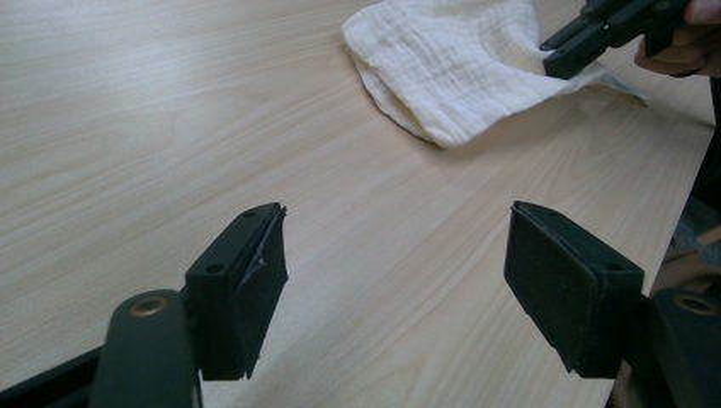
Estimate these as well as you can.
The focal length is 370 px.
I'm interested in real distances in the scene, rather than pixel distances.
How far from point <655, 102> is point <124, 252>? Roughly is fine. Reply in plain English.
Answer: distance from point <124, 252> to point <655, 102> is roughly 46 cm
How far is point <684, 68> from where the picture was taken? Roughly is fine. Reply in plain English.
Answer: The camera's distance to point <684, 68> comes out to 28 cm.
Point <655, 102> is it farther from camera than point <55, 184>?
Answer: yes
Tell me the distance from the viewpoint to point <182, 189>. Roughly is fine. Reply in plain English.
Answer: The scene depth at point <182, 189> is 18 cm.
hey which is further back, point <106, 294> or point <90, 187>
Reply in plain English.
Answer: Of point <106, 294> and point <90, 187>, the more distant from the viewpoint is point <90, 187>.
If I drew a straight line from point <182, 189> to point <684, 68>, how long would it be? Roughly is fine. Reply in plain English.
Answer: The segment joining point <182, 189> and point <684, 68> has a length of 37 cm.
